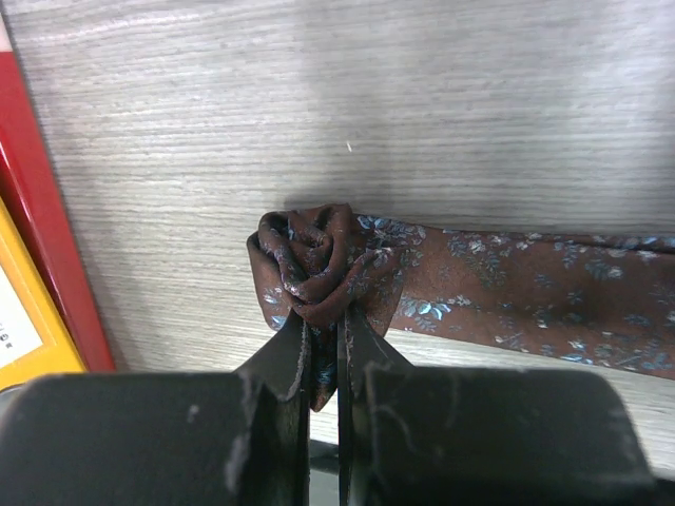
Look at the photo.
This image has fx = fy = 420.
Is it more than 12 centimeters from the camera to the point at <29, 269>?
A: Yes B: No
A
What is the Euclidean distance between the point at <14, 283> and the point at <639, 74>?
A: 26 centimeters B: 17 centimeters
A
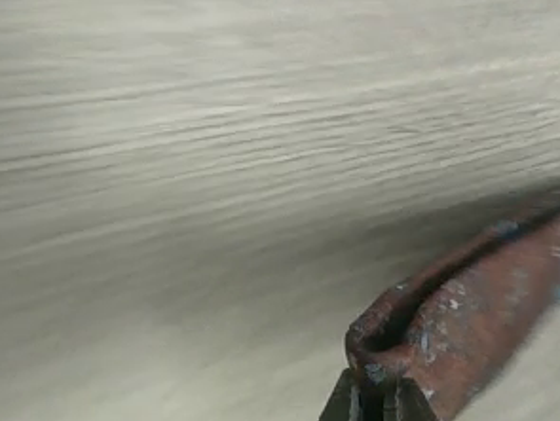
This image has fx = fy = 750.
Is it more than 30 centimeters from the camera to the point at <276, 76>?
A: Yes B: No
B
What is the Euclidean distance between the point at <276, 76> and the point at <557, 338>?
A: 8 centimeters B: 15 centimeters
B
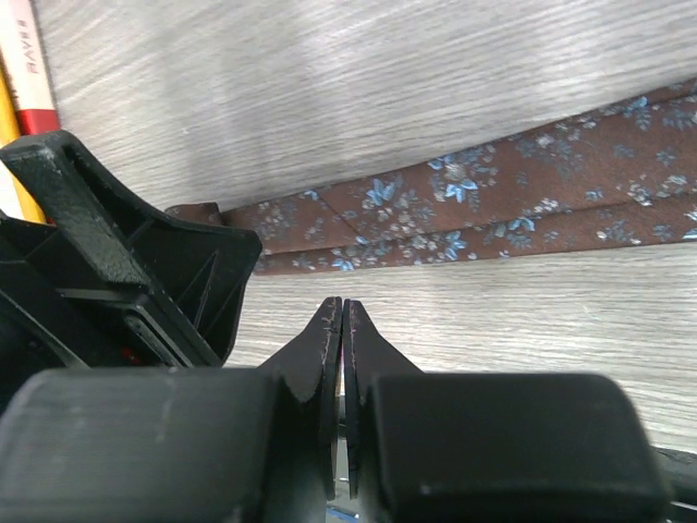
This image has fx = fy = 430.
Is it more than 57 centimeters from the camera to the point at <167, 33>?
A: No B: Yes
A
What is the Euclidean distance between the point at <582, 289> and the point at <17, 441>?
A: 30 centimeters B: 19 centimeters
B
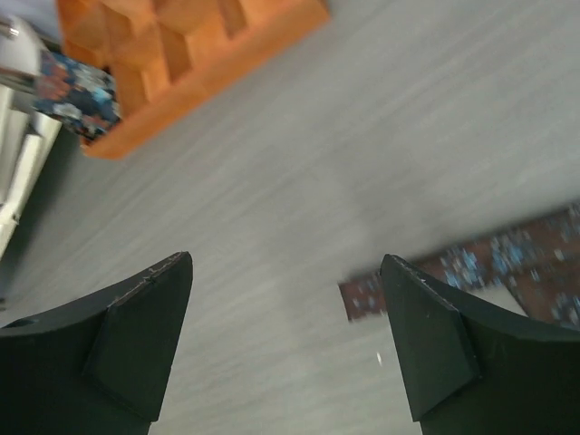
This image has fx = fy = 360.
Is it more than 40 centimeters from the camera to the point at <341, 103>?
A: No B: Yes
A
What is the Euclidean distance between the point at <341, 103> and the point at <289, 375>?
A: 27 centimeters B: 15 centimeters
A
